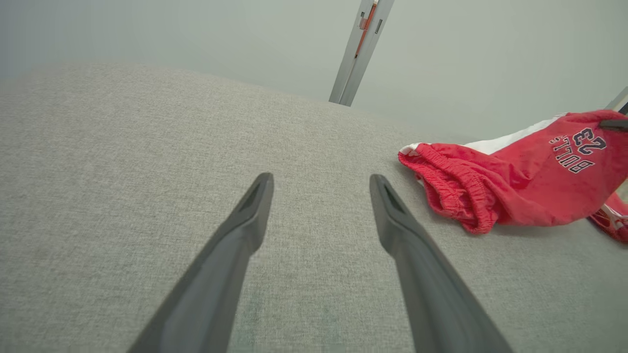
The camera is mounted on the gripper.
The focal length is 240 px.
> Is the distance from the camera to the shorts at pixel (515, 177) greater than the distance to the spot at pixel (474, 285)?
Yes
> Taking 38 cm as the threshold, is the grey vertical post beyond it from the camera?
Yes
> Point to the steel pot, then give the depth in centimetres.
Not visible
